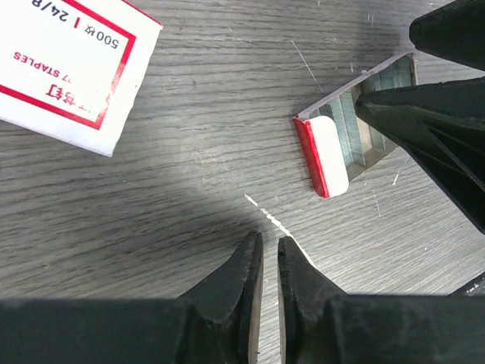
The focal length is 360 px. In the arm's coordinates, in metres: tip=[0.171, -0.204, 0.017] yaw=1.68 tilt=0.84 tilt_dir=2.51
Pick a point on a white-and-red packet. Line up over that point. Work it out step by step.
White-and-red packet: pixel (39, 62)
Where the gripper would land: (259, 238)
Gap right in the image ≈ -0.071 m
Gap up in the image ≈ 0.067 m
Image right, in the arm's axes = (cos(yaw), sin(yaw)) = (cos(1.68), sin(1.68)) = (-0.109, 0.994)
Image up, in the arm's axes = (-sin(yaw), cos(yaw)) = (-0.994, -0.109)
Move = gap right × image right + gap up × image up = -0.071 × (-0.109, 0.994) + 0.067 × (-0.994, -0.109) = (-0.059, -0.078) m
Target = tip + move = (0.171, -0.204) + (-0.059, -0.078) = (0.112, -0.282) m
Length of the move = √((-0.059)² + (-0.078)²) = 0.098 m
Lined up before the move (within 0.02 m)? 0.098 ≥ 0.02, so no
